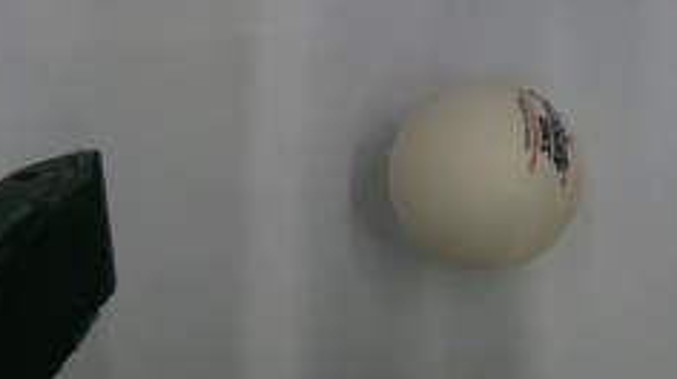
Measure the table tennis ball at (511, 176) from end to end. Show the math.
True span ≈ 3.8 cm
Endpoints: (388, 176), (580, 176)
Span in pixels = 580 - 388 = 192 px
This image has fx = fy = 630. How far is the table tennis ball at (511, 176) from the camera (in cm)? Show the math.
Depth = focal length · true span / span in pixels = 630 · 3.8 / 192 = 12.5 cm
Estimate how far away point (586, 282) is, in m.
0.15
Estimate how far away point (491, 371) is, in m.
0.15
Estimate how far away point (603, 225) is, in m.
0.15
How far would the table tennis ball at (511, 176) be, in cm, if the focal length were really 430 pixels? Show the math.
Depth = focal length · true span / span in pixels = 430 · 3.8 / 192 = 8.5 cm
